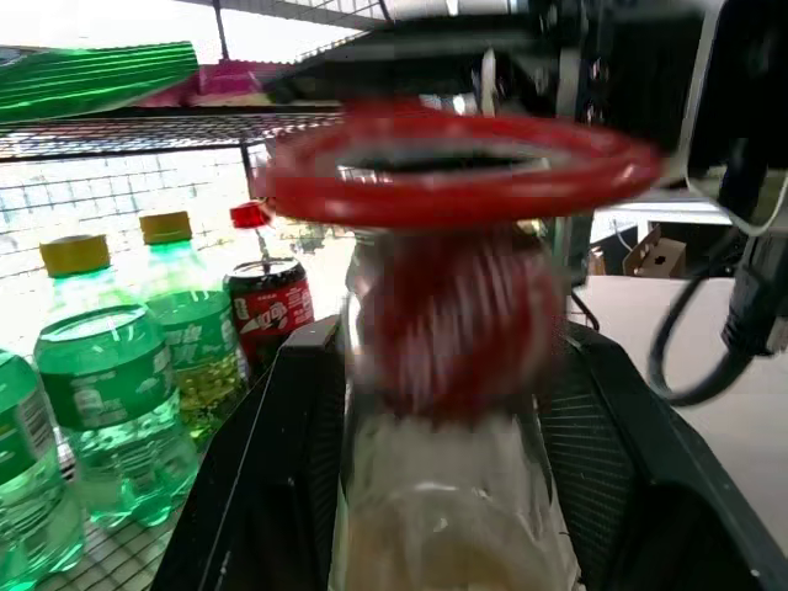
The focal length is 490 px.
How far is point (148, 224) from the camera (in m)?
0.300
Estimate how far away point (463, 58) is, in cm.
11.5
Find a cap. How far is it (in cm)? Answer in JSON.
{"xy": [83, 253], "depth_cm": 24.0}
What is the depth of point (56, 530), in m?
0.236
